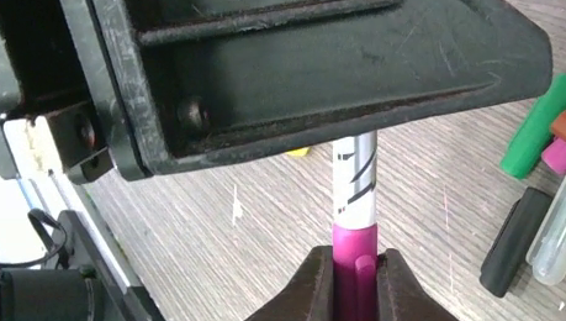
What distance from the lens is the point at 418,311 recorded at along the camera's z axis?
0.091 meters

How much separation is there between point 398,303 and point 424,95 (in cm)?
4.1

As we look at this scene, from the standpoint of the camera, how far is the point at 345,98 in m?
0.106

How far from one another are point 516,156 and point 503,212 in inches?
0.95

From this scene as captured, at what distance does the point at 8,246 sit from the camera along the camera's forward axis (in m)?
0.615

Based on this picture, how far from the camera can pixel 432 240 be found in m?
0.220

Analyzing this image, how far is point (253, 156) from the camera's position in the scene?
9.9 centimetres

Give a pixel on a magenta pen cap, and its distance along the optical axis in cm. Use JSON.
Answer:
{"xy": [354, 306], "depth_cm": 12.5}

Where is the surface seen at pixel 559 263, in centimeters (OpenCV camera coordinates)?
(9.5, 3.5, 17.1)

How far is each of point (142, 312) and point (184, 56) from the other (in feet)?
1.040

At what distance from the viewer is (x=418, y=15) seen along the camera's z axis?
0.335 feet

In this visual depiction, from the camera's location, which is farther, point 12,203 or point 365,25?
point 12,203

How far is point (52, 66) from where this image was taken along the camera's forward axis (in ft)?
0.308

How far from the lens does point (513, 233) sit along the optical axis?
18.3 cm

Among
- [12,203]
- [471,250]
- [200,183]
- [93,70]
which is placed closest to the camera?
[93,70]

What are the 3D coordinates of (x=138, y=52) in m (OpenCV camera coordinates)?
(-0.023, -0.017, 0.092)

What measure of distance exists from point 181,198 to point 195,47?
27.8 centimetres

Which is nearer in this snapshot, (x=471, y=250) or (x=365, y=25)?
(x=365, y=25)
